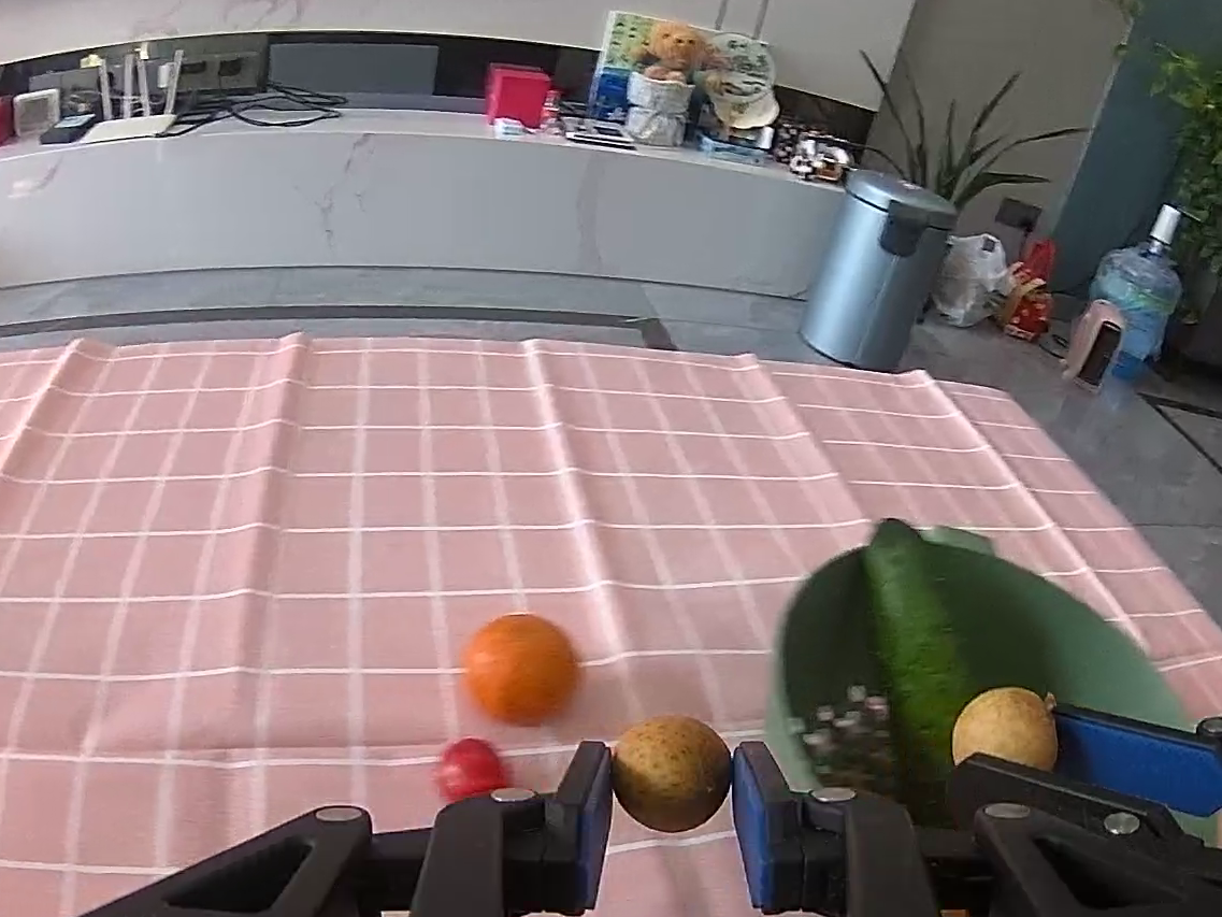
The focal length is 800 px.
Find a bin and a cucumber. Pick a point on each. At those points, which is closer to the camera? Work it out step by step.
Bin: pixel (872, 285), depth ≈ 153.9 cm
Cucumber: pixel (920, 655), depth ≈ 29.3 cm
Comparison: 29.3 < 153.9
Closer to the camera: cucumber
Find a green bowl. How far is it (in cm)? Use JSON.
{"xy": [1021, 630], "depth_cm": 34.7}
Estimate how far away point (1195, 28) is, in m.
1.700
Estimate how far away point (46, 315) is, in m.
1.151
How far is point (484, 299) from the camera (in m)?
1.508
